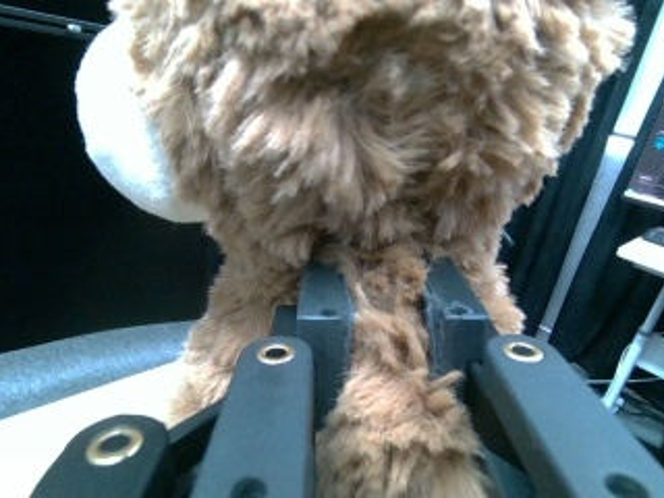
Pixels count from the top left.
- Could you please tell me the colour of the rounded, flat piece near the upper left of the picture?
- The rounded piece is white.
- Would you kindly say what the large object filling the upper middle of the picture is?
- A fluffy plush toy
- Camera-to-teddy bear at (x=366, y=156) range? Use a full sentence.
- Seen from the camera, the teddy bear at (x=366, y=156) lies at a depth of 0.3 ft.
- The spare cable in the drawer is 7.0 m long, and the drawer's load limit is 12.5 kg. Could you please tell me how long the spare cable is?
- 7.0 m
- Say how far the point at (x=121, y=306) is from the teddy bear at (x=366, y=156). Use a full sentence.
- The teddy bear at (x=366, y=156) lies at a distance from the point at (x=121, y=306) of about 4.4 ft.
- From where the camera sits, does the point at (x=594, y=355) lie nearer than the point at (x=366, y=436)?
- no
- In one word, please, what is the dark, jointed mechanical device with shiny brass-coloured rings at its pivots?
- Gripper
